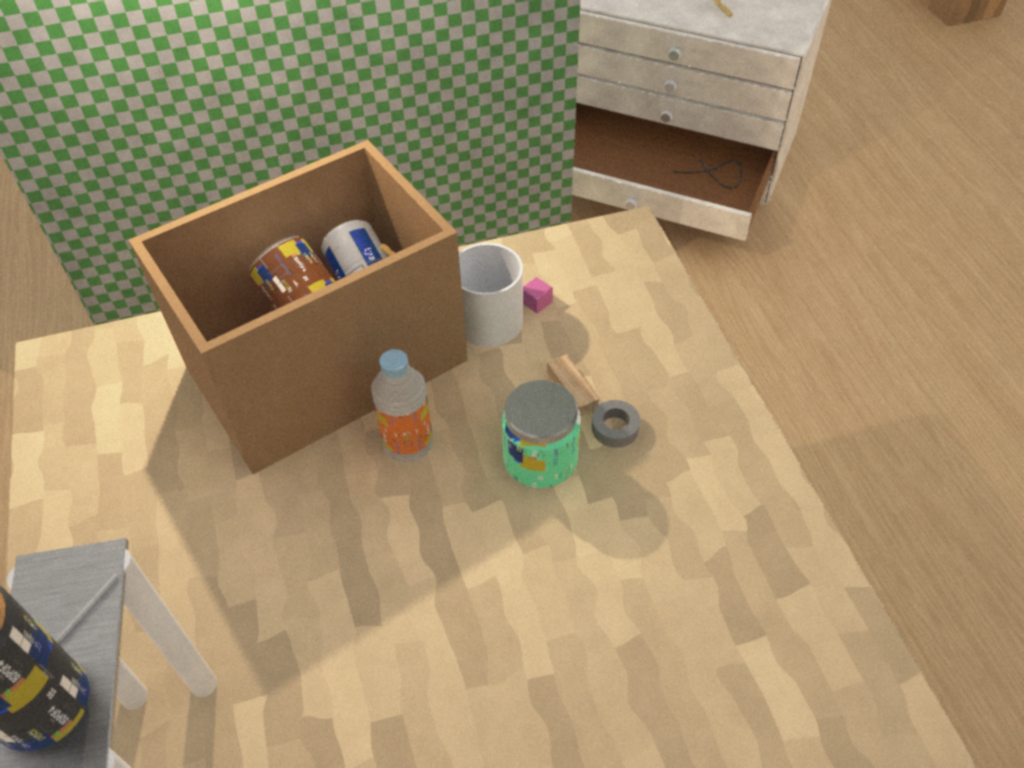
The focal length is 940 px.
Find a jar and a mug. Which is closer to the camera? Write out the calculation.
Jar: pixel (540, 433), depth ≈ 100.7 cm
Mug: pixel (491, 309), depth ≈ 116.3 cm
Compare the depths: 100.7 < 116.3
Closer: jar
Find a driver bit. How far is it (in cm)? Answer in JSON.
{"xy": [86, 608], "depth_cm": 71.1}
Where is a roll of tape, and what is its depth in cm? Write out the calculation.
Location: (615, 412)
Edge pixels: (592, 424), (639, 424)
Span in the image = 639 - 592 = 47 px
True span ≈ 5.6 cm
Distance = focal length · true span / span in the image = 940 · 5.6 / 47 = 112.0 cm
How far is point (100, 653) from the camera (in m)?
0.693
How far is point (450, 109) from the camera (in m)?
1.575
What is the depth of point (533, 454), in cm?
102.5
